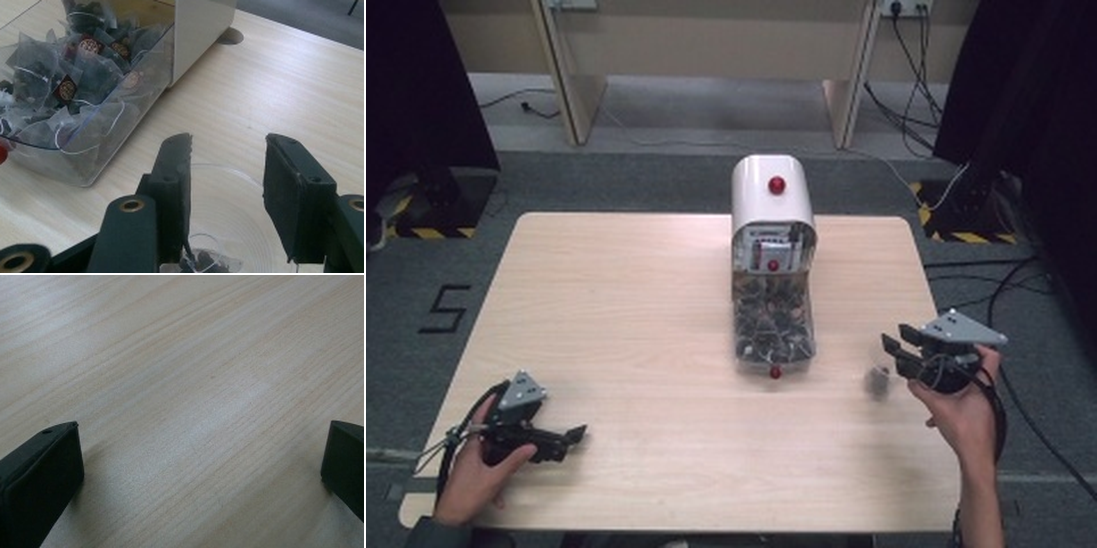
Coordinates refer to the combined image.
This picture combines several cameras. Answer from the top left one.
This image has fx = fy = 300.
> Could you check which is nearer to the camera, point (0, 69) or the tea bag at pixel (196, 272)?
The tea bag at pixel (196, 272).
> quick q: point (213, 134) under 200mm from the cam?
No.
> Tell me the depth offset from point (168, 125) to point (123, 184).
About -43mm.
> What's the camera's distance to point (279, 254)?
About 181mm.
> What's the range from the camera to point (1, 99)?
About 240mm.
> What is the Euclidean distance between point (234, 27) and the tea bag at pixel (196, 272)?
About 336mm.
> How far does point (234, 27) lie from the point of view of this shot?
About 404mm.
